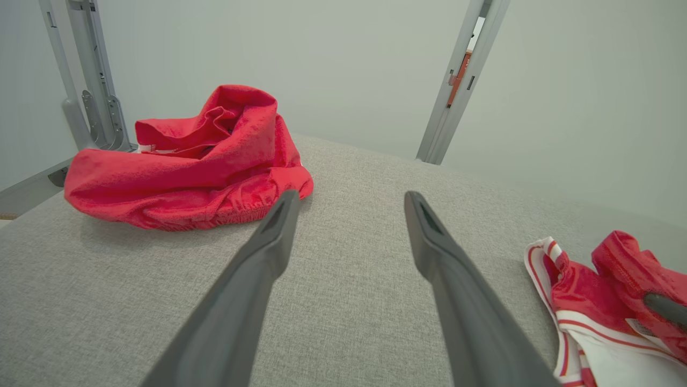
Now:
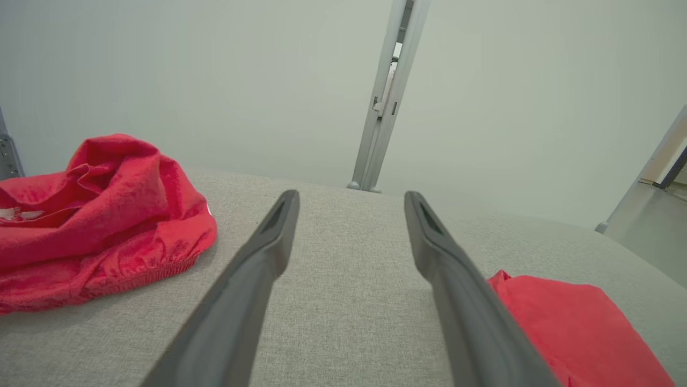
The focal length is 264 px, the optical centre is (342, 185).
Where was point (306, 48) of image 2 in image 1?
[384, 17]
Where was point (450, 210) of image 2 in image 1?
[530, 191]
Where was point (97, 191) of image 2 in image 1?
[227, 132]
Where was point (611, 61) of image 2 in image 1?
out of view
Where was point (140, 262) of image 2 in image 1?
[258, 199]
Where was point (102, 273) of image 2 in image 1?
[229, 203]
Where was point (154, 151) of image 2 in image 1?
[273, 101]
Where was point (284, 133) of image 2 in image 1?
[353, 105]
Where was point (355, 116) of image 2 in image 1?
[427, 90]
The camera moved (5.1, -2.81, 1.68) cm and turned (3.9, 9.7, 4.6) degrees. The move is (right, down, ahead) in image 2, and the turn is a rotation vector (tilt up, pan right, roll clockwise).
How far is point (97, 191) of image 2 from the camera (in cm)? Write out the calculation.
Match in image 1: (227, 132)
Lens distortion: too large to triangulate
Depth by eye ~ 21.1 cm
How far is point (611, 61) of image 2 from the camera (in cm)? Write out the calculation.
Match in image 1: out of view, so can't triangulate
Depth by eye ~ 70.2 cm
